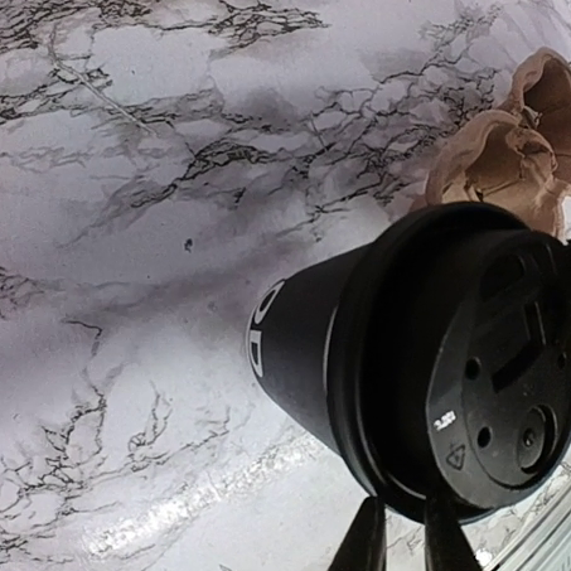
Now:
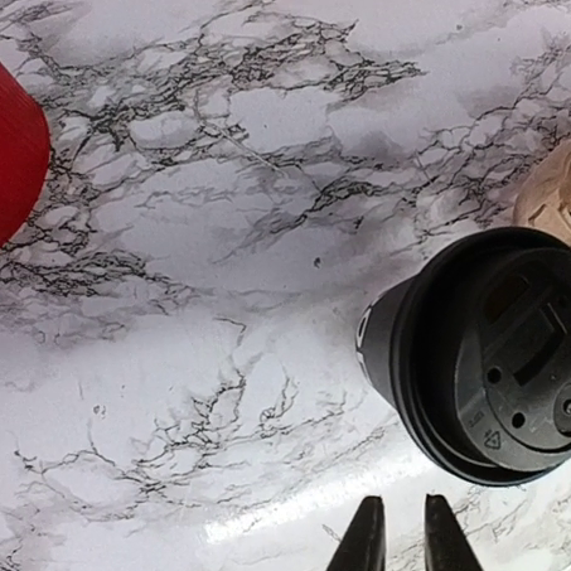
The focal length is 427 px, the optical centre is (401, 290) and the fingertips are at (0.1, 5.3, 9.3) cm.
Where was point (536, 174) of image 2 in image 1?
[453, 145]
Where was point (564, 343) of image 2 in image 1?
[541, 356]
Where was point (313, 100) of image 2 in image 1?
[194, 44]
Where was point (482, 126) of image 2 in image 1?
[385, 91]
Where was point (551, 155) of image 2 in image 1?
[469, 126]
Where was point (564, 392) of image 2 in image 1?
[527, 417]
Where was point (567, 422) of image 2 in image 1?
[525, 457]
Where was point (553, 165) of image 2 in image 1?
[471, 137]
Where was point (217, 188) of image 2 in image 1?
[67, 148]
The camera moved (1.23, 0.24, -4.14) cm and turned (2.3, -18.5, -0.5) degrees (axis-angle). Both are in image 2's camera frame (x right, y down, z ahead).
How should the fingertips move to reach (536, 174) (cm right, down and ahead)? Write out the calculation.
In image 1: (453, 145)
Lens distortion: too large to triangulate
Depth by eye: about 22.3 cm
Right of the camera: about 7.5 cm
Down from the camera: about -6.4 cm
From the fingertips = (right, down, depth) - fingertips = (7.5, -6.4, 22.3) - (0.1, 5.3, 9.3) = (7.4, -11.7, 13.0) cm
Is that point where the fingertips would close? no
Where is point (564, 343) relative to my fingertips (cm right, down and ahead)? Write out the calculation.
In image 1: (541, 356)
Lens distortion: small
With the camera's turn undone = (541, 356) rotated by (-2.3, 18.5, 0.5) degrees = (720, 390)
Disparity in x = 720 - 564 = 156 px
Pixels from centre = 720 - 401 = 319 px
Depth = (focal length * move right - pixels from centre * move ahead) / disparity = (427 * 1.23 - 319 * (-4.14)) / 156 = (525.21 - (-1320.66)) / 156 = 1845.87 / 156 = 11.8 cm
Right of the camera: about 4.8 cm
Down from the camera: about 1.5 cm
From the fingertips = (right, down, depth) - fingertips = (4.8, 1.5, 11.8) - (0.1, 5.3, 9.3) = (4.7, -3.8, 2.5) cm
Is that point where the fingertips would close? no
